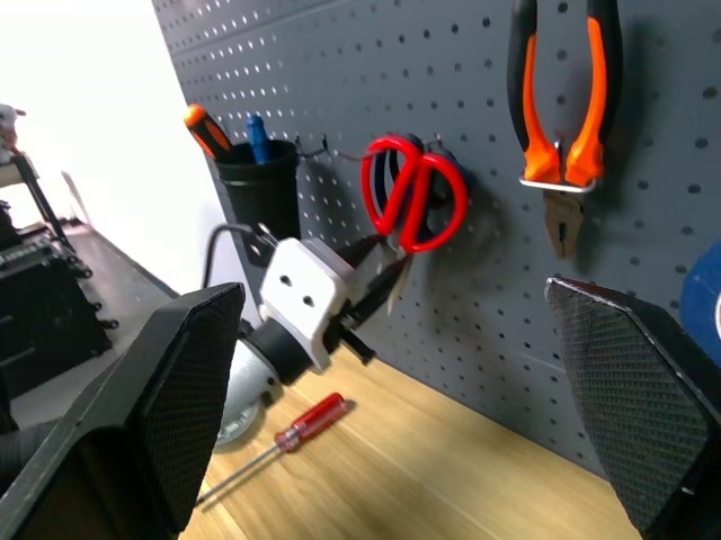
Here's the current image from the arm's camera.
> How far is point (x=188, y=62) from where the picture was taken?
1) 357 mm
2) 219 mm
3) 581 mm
3
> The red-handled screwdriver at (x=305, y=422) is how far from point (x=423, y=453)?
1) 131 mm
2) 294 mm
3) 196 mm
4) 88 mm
1
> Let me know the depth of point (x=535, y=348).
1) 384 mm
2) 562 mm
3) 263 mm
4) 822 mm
1
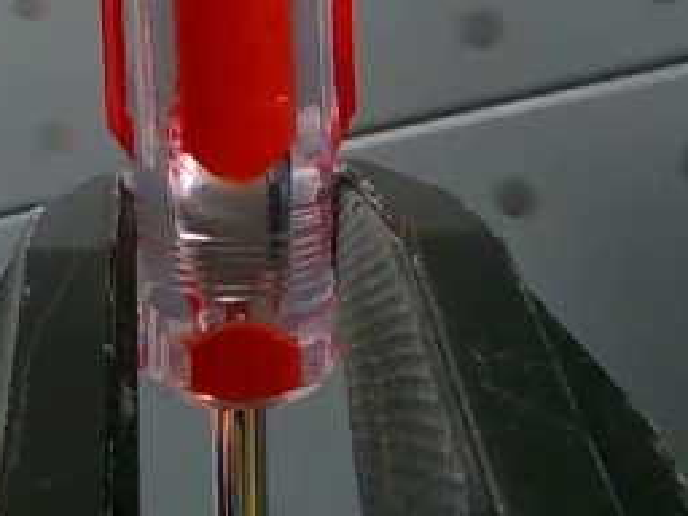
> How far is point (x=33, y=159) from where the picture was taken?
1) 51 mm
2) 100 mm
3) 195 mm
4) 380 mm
3
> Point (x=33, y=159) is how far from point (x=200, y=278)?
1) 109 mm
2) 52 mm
1
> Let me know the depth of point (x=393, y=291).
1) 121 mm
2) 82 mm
2
